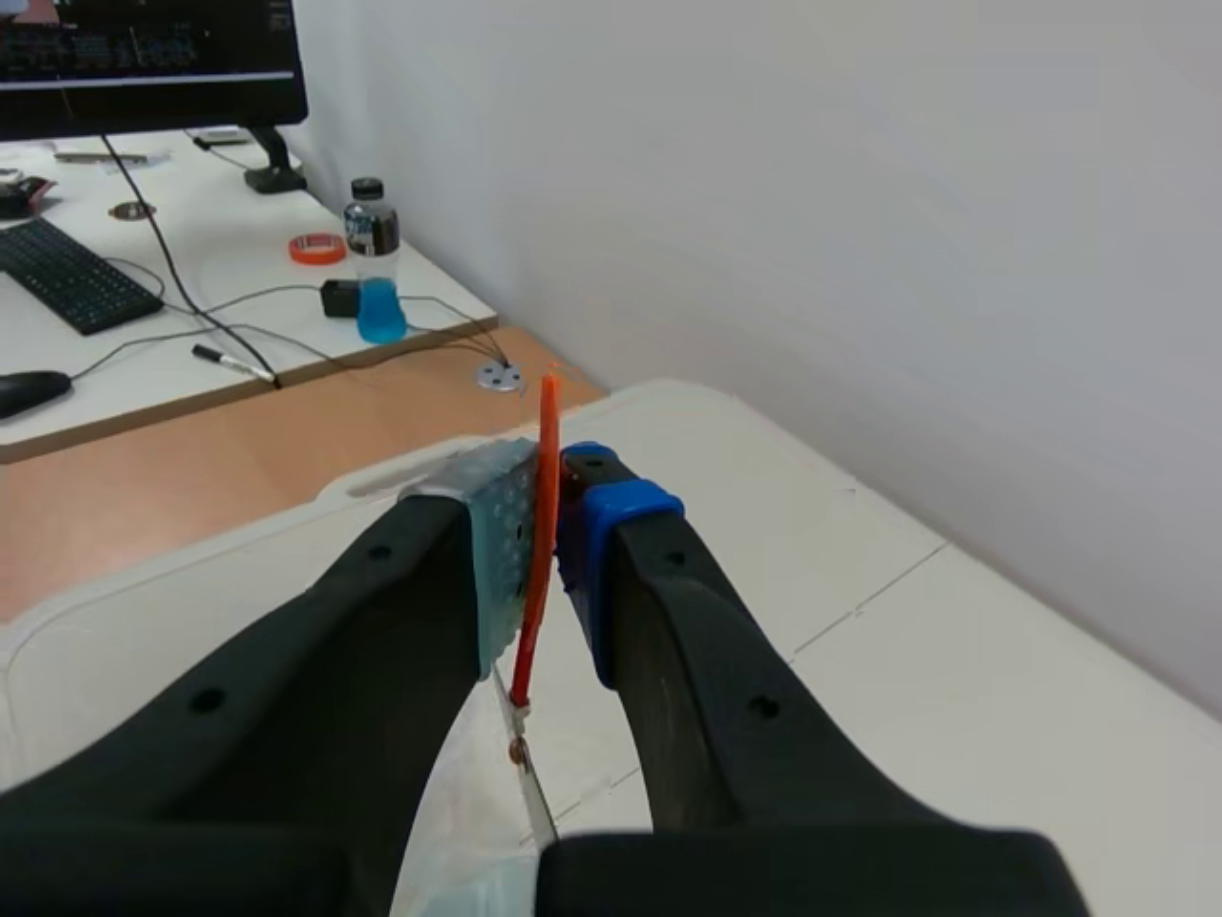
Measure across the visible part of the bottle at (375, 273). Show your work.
True span ≈ 22.7 cm
Opposite edges: (367, 178), (382, 343)
Span in pixels = √((382 - 367)² + (343 - 178)²) = 166 px
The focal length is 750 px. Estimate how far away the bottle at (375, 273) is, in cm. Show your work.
Distance = focal length × true span / span in pixels = 750 × 22.7 / 166 = 102.6 cm
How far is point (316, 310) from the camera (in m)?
1.114
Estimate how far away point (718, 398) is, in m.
0.653
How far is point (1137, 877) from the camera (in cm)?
36.8
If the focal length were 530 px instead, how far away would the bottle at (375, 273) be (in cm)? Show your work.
Distance = focal length × true span / span in pixels = 530 × 22.7 / 166 = 72.5 cm
